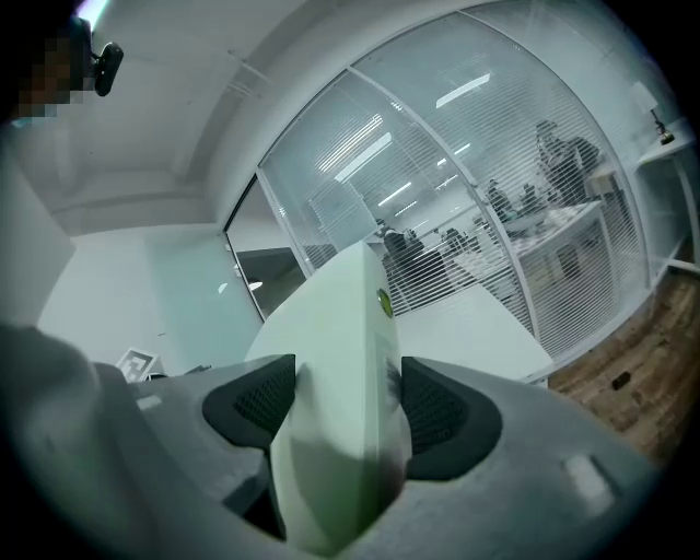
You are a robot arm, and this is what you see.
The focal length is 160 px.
Q: Give me the range from the camera to the panel seen at (329, 329).
A: Maybe 10.1 cm.
Q: Give me the range from the camera to the surface at (236, 359).
A: Maybe 125.9 cm.
Q: Give me the range from the camera to the surface at (289, 213).
A: Maybe 112.2 cm.
Q: Give me the range from the camera to the surface at (473, 168).
A: Maybe 57.4 cm.
Q: Give me the range from the camera to the surface at (260, 189).
A: Maybe 137.8 cm.
Q: Give me the range from the camera to the surface at (334, 416).
A: Maybe 6.3 cm.
Q: checking depth order, the surface at (233, 223) or the surface at (330, 347) nearer the camera?
A: The surface at (330, 347) is the nearer one.
